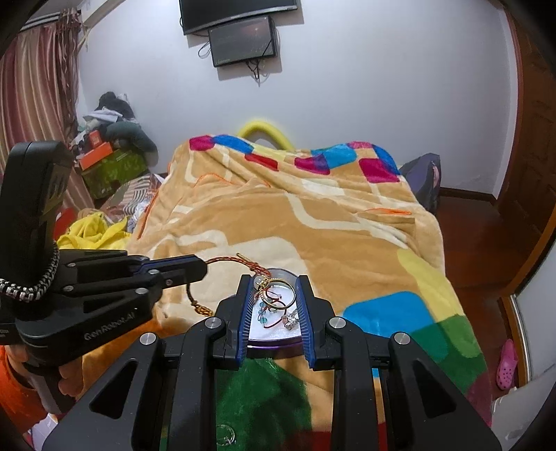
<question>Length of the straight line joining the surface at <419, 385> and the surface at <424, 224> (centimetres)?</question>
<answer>44.4</answer>
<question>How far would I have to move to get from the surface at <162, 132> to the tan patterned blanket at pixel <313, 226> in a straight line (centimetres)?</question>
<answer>161.1</answer>
